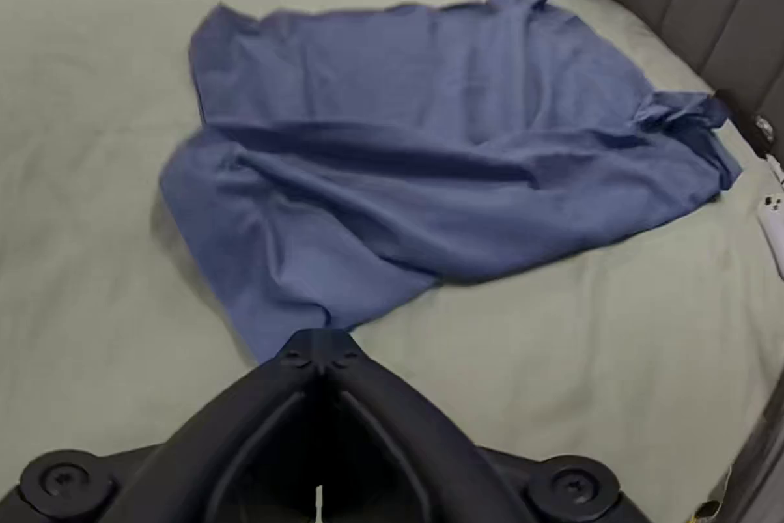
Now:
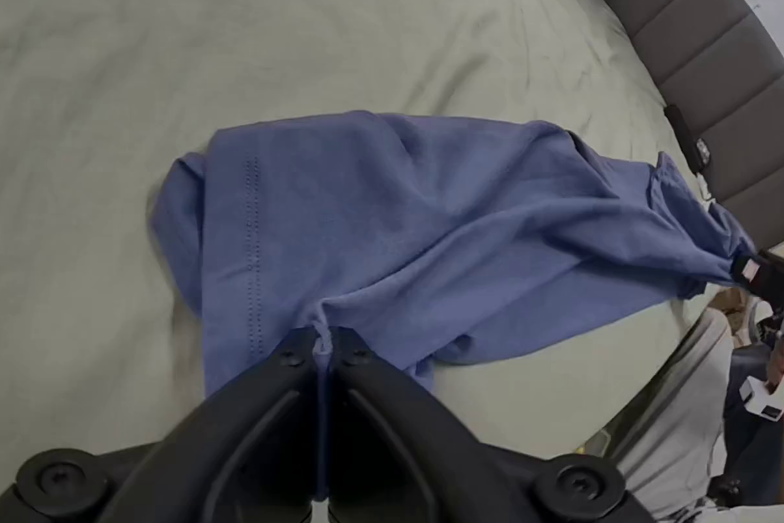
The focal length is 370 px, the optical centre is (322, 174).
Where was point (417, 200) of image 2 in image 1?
hidden
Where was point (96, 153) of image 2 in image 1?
[60, 366]
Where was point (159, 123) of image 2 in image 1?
[108, 334]
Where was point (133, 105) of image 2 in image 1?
[86, 318]
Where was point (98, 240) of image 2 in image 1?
[68, 442]
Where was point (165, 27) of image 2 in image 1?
[111, 229]
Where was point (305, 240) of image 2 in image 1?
hidden
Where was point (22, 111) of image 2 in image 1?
[4, 328]
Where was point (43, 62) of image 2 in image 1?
[16, 279]
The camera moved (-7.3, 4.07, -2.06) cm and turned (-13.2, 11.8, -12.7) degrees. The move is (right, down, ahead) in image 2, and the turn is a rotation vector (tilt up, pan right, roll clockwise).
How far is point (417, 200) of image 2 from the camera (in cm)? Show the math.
In image 1: hidden, so can't triangulate
Depth: about 16.3 cm
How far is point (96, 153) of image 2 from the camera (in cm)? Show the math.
In image 1: (60, 366)
Lens distortion: too large to triangulate
Depth: about 14.1 cm
